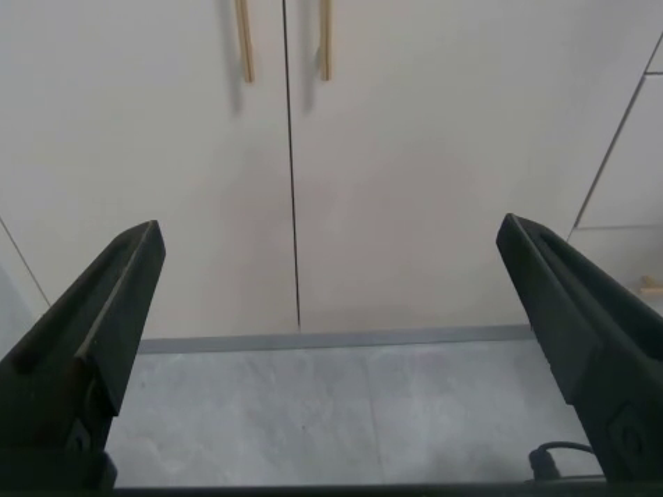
> Which object, point (375,352) or the cupboard handles seen at (244,39), has more distance to the camera?
point (375,352)
> which of point (45,256) and point (259,309) does the camera see from farther away
point (259,309)
> checking depth order, point (414,206) or point (146,49) nearer the camera?
point (146,49)
> Out of point (191,145) and point (609,240), which one is the farther away?
point (609,240)
